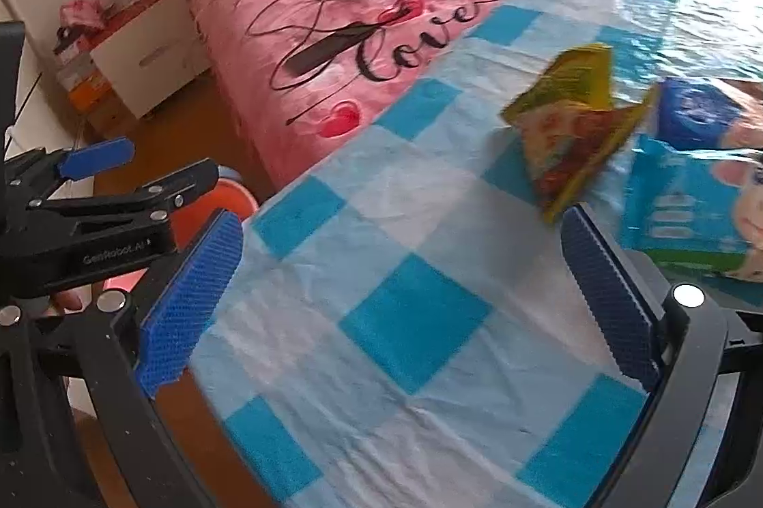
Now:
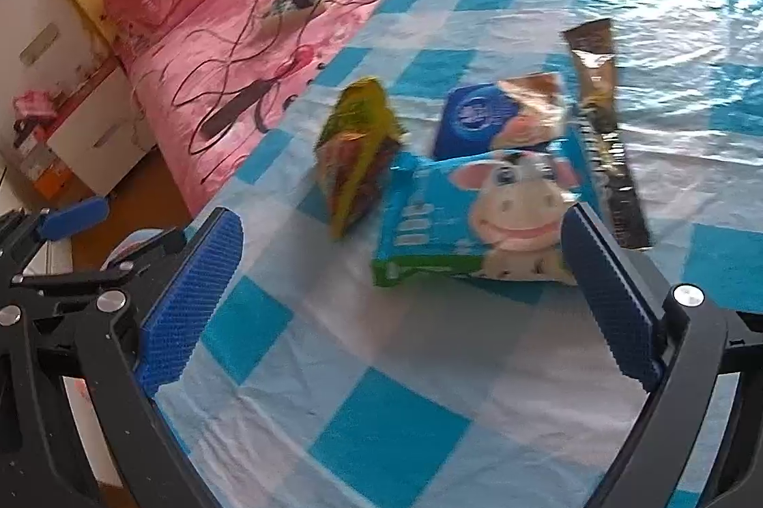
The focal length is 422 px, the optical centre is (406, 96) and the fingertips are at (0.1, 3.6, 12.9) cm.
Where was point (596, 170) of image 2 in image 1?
out of view
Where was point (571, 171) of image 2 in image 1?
out of view
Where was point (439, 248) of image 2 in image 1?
[703, 244]
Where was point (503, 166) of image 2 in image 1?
[757, 166]
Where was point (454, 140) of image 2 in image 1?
[682, 130]
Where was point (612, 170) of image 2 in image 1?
out of view
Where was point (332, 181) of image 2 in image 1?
[558, 153]
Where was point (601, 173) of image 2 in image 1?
out of view
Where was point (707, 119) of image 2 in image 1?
out of view
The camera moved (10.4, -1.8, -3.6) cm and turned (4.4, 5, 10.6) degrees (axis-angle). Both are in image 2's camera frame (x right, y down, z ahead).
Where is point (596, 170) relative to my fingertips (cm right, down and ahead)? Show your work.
Same point in image 1: out of view, so can't triangulate
Estimated depth ≈ 17.1 cm
Right of the camera ≈ 8.4 cm
Down from the camera ≈ 3.3 cm
Offset = (right, down, depth) - fingertips = (8.4, 3.3, 17.1) - (0.1, 3.6, 12.9) = (8.3, -0.3, 4.2) cm
Would the fingertips close on that exact spot? no
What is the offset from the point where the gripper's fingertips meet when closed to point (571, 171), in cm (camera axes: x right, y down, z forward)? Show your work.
Same point in image 1: out of view, so can't triangulate
Estimated depth ≈ 17.1 cm
Right of the camera ≈ 7.2 cm
Down from the camera ≈ 3.3 cm
Offset = (right, down, depth) - fingertips = (7.2, 3.3, 17.1) - (0.1, 3.6, 12.9) = (7.1, -0.3, 4.2) cm
Would the fingertips close on that exact spot? no
